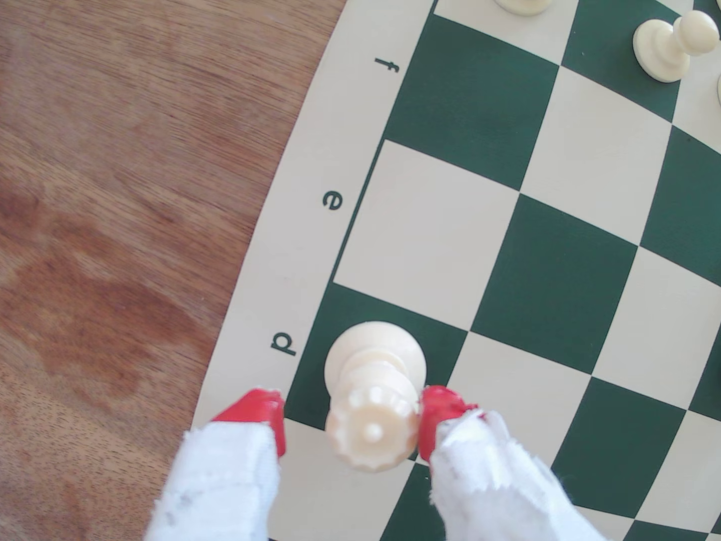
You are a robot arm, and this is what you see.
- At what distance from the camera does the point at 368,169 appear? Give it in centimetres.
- 15.0cm
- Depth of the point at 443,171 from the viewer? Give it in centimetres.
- 15.0cm
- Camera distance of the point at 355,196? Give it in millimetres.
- 150mm
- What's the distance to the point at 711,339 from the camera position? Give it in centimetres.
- 15.3cm
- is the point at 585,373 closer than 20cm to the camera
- Yes
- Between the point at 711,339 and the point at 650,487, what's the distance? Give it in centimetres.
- 4.8cm
